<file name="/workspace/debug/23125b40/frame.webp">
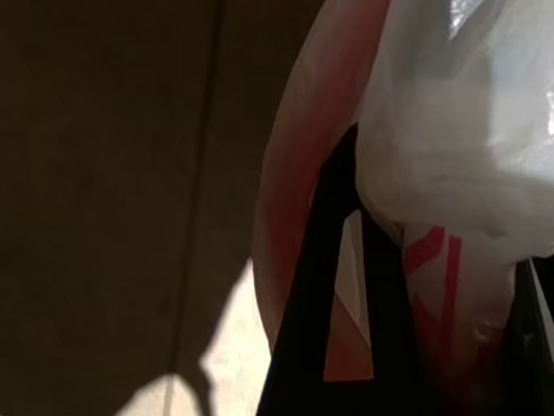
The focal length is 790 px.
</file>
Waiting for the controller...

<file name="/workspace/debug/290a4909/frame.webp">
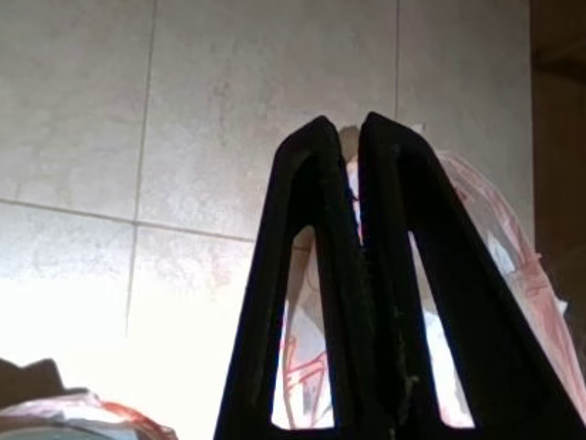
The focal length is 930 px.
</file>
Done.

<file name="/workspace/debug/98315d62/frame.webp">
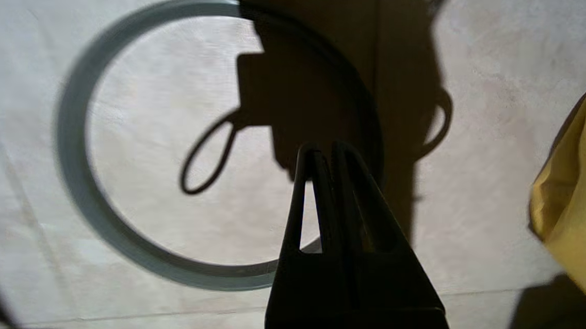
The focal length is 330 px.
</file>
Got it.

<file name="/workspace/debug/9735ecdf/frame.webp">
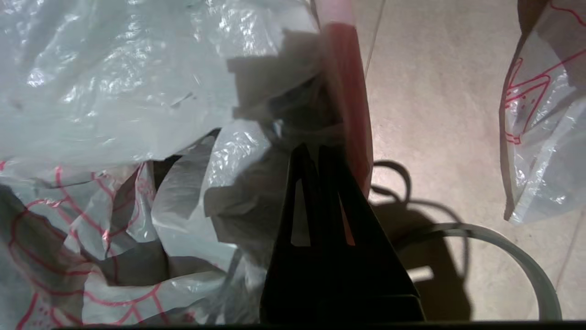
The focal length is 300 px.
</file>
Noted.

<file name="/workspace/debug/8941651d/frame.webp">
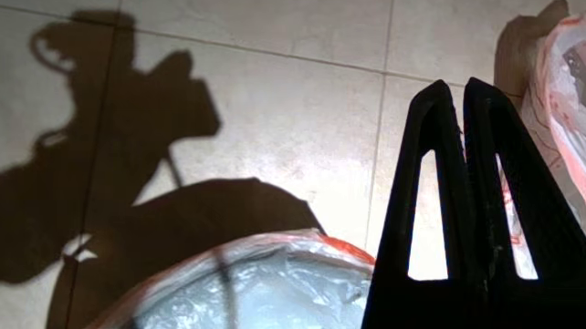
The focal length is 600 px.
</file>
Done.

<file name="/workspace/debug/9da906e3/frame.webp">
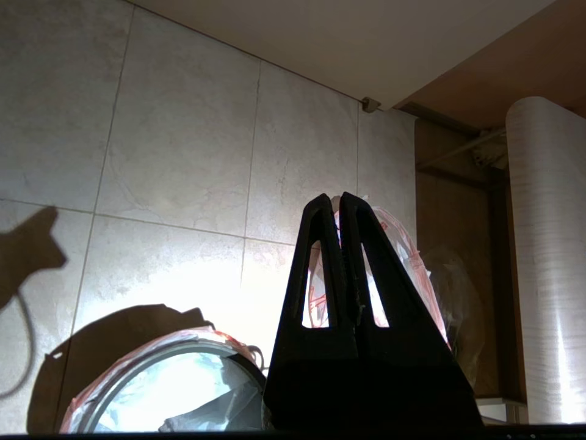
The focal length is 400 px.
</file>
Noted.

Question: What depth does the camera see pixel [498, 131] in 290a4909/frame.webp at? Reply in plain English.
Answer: That's 1177 millimeters.

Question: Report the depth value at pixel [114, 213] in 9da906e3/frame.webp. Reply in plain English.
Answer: It's roughly 792 millimeters from the lens.

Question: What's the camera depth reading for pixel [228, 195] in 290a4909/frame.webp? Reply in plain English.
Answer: The camera is 964 millimeters from pixel [228, 195] in 290a4909/frame.webp.

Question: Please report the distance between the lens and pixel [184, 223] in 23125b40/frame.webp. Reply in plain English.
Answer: Depth: 377 millimeters.

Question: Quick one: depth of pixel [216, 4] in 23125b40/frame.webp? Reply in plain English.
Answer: It's roughly 363 millimeters from the lens.

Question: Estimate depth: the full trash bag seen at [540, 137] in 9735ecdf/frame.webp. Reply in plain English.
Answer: I'd estimate 330 millimeters.

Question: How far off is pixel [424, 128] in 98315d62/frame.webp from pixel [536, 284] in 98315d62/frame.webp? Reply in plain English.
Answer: About 238 millimeters.

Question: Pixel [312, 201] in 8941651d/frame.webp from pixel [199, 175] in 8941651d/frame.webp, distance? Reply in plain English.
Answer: Around 131 millimeters, point to point.

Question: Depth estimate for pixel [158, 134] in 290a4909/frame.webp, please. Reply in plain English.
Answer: Pixel [158, 134] in 290a4909/frame.webp sits about 940 millimeters away.

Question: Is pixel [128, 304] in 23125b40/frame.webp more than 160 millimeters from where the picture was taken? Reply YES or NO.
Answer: YES

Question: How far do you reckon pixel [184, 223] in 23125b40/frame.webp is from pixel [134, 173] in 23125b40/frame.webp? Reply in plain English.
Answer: ~33 millimeters

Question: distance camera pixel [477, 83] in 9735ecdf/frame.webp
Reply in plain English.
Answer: About 370 millimeters.

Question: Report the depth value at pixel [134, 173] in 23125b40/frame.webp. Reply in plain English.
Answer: Maybe 373 millimeters.

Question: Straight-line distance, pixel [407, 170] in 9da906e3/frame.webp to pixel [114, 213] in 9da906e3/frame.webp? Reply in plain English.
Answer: Somewhere around 829 millimeters.

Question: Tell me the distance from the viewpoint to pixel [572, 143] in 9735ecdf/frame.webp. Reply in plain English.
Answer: Close to 315 millimeters.

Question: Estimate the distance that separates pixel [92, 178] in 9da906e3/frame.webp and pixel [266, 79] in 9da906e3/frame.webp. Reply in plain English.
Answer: Around 509 millimeters.

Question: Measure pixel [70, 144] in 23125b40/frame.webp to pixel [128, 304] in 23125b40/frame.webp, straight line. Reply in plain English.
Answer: Looks like 80 millimeters.

